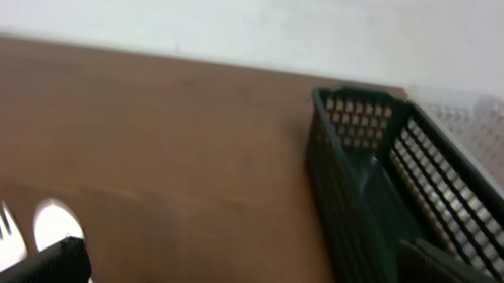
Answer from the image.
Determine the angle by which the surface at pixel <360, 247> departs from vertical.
11°

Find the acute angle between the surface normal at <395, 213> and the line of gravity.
1°

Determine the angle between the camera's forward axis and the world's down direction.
55°

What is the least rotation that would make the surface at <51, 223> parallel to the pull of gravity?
87°

